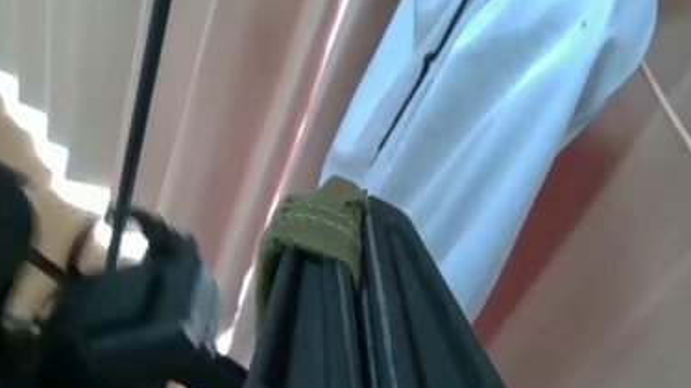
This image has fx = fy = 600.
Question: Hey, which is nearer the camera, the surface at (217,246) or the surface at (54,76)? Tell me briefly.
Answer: The surface at (217,246), I think.

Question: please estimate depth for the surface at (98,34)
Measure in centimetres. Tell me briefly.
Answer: Somewhere near 103.5 cm.

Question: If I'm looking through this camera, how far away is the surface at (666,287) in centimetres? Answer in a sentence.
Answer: That's 63.1 cm.

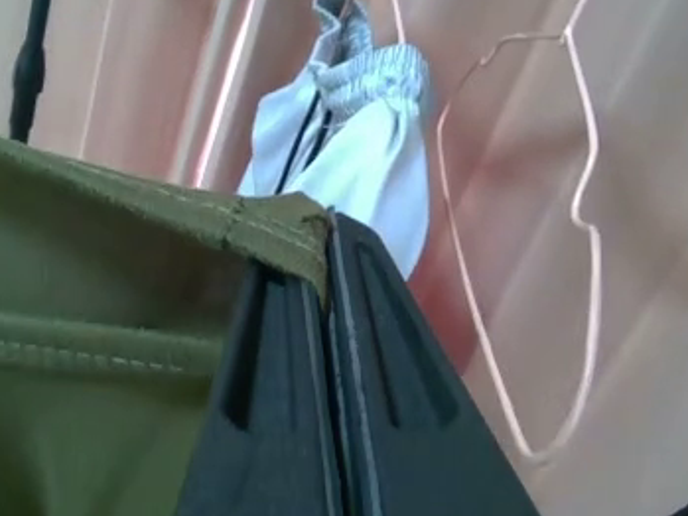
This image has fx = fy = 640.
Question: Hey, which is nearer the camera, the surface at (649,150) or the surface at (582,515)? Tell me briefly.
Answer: The surface at (649,150), I think.

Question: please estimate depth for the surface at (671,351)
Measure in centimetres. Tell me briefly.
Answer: Somewhere near 55.6 cm.

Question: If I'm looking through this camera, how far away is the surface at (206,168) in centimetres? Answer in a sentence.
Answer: That's 73.0 cm.

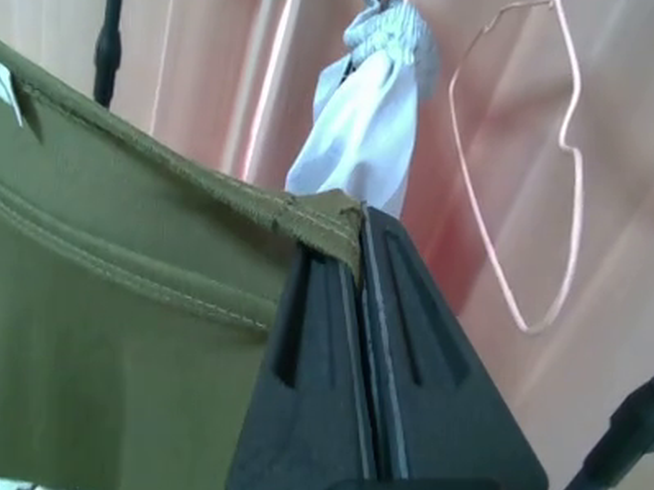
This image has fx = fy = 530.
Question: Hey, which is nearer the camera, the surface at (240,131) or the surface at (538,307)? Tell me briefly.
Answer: The surface at (538,307), I think.

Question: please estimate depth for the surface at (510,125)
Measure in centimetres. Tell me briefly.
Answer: Somewhere near 56.9 cm.

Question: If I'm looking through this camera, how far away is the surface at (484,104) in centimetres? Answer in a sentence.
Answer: That's 57.4 cm.

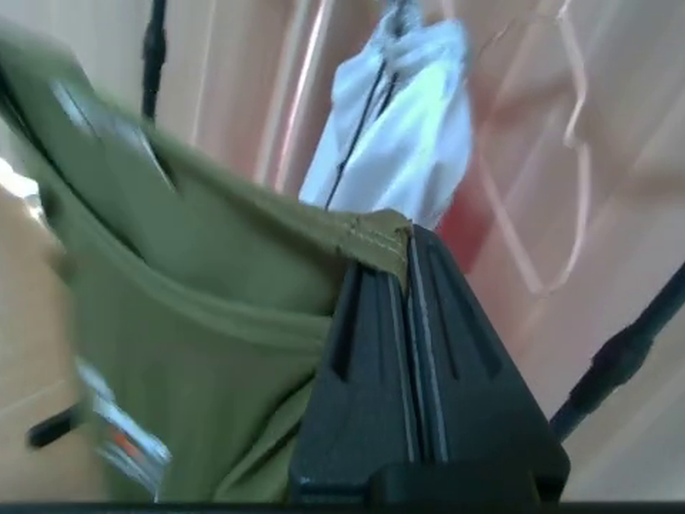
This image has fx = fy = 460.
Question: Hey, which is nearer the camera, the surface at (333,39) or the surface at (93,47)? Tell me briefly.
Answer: The surface at (333,39), I think.

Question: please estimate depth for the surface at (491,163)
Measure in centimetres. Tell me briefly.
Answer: Somewhere near 60.5 cm.

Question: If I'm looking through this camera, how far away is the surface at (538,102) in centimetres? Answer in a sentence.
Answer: That's 55.2 cm.

